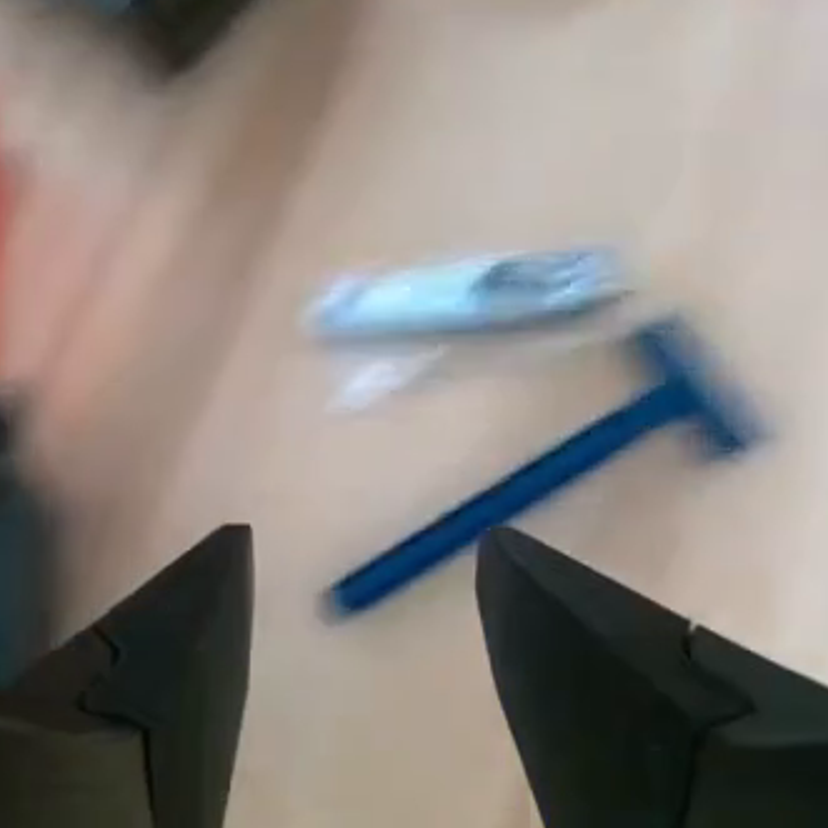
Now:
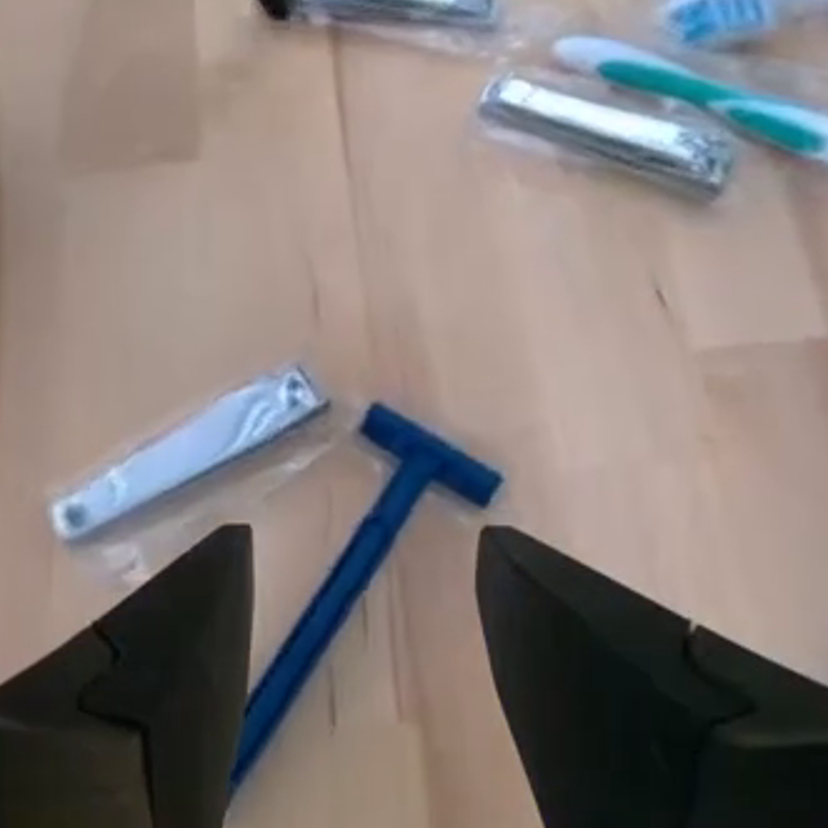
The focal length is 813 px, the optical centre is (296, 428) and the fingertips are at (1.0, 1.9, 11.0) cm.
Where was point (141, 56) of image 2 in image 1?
out of view
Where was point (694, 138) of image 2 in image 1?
out of view
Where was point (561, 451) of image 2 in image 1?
out of view
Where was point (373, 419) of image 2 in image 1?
[647, 339]
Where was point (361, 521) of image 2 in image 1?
[600, 419]
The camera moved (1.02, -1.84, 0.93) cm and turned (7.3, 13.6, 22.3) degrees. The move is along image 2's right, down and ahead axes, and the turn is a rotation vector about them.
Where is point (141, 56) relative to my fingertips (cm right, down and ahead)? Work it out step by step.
In image 1: out of view, so can't triangulate
Estimated depth ~ 28.0 cm
Right of the camera = (x - centre x) * depth / focal length = (141 - 296) * 28.0 / 813 = -5.3 cm
Down from the camera = (y - centre y) * depth / focal length = (56 - 428) * 28.0 / 813 = -12.8 cm
Offset = (right, down, depth) - fingertips = (-5.3, -12.8, 28.0) - (1.0, 1.9, 11.0) = (-6.3, -14.7, 17.0) cm
Between the fingers? no
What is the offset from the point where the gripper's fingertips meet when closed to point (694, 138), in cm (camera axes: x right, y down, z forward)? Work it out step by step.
In image 1: out of view, so can't triangulate
Estimated depth ~ 24.6 cm
Right of the camera ~ 12.2 cm
Down from the camera ~ -8.8 cm
Offset = (right, down, depth) - fingertips = (12.2, -8.8, 24.6) - (1.0, 1.9, 11.0) = (11.2, -10.7, 13.6) cm
Between the fingers? no
